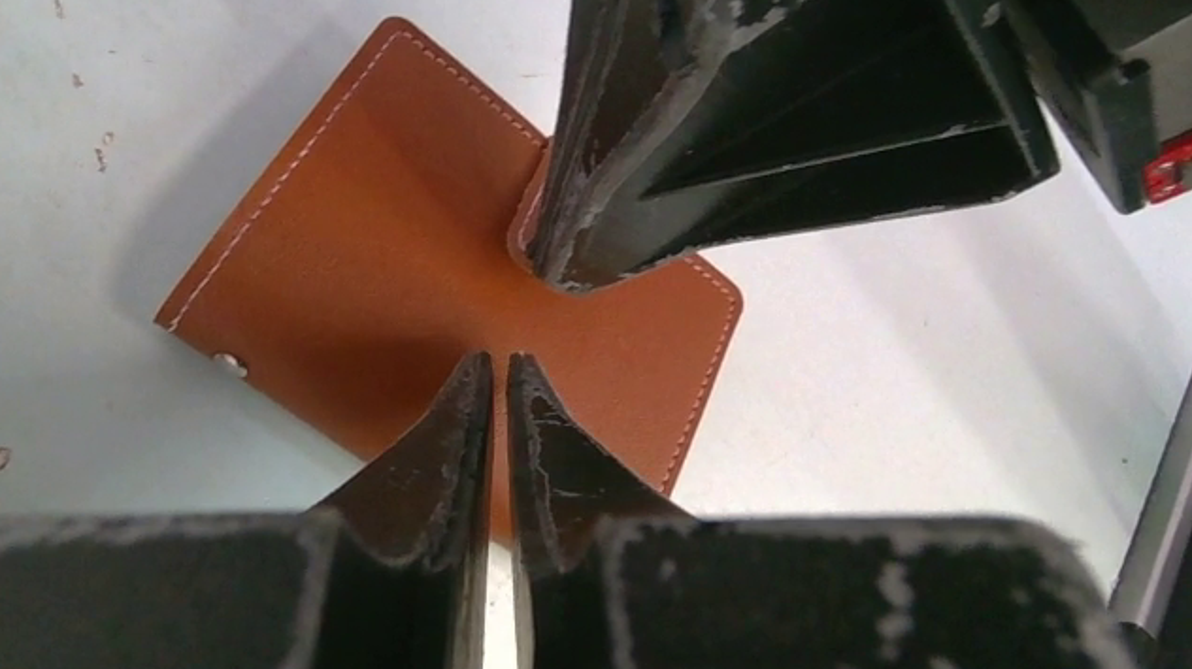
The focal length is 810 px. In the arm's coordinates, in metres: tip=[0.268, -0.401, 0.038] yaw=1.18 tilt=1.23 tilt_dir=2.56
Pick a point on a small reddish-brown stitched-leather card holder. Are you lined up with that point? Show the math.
Small reddish-brown stitched-leather card holder: at (355, 281)
Spot straight below the gripper: (435, 393)
Gap right in the image ≈ -0.023 m
Gap up in the image ≈ 0.019 m
Image right, in the arm's axes = (cos(yaw), sin(yaw)) = (cos(1.18), sin(1.18)) = (0.381, 0.925)
Image up, in the arm's axes = (-sin(yaw), cos(yaw)) = (-0.925, 0.381)
Move = gap right × image right + gap up × image up = -0.023 × (0.381, 0.925) + 0.019 × (-0.925, 0.381) = (-0.026, -0.014) m
Target = tip + move = (0.268, -0.401) + (-0.026, -0.014) = (0.242, -0.415) m
Length of the move = √((-0.026)² + (-0.014)²) = 0.030 m
Lined up (within 0.02 m)? 0.030 ≥ 0.02, so no
